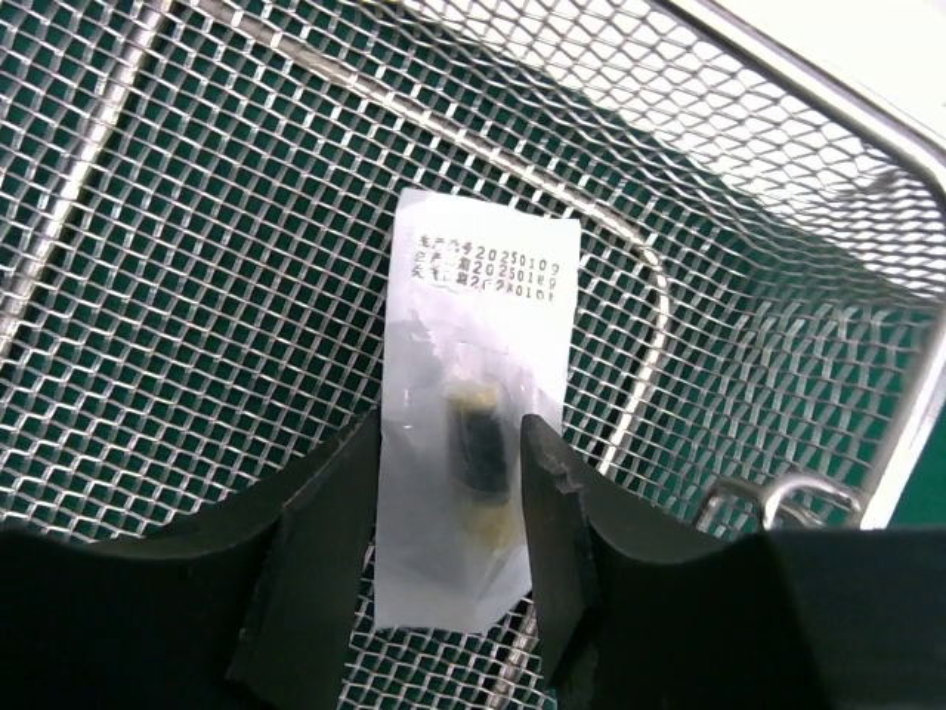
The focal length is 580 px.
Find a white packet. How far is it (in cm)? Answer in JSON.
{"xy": [484, 274], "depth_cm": 14.2}
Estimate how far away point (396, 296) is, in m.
0.139
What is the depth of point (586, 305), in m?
0.161
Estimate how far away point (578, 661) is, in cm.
6.6
